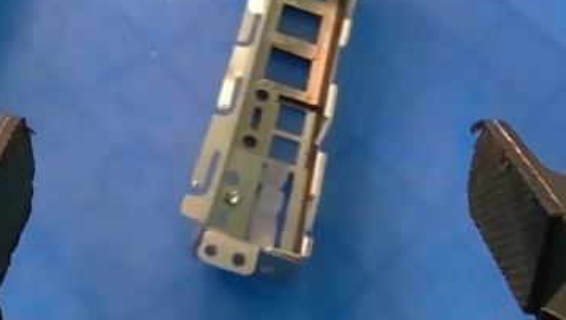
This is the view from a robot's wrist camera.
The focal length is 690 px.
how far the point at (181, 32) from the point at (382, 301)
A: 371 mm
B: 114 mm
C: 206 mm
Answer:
B
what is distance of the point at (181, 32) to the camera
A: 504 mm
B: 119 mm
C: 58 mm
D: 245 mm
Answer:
D
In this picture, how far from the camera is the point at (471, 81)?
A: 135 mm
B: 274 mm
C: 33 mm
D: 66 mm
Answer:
B
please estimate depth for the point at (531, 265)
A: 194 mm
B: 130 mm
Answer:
B
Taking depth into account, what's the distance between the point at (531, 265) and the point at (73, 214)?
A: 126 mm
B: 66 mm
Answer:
A
